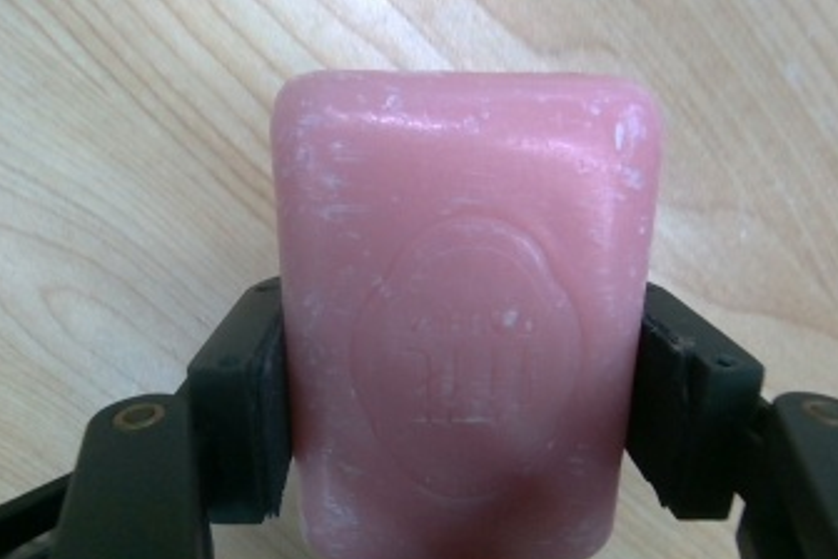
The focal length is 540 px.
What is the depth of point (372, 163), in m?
0.064
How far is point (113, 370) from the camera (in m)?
0.124
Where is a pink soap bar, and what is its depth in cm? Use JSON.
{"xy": [467, 180], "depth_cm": 6.5}
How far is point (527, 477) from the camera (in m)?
0.077
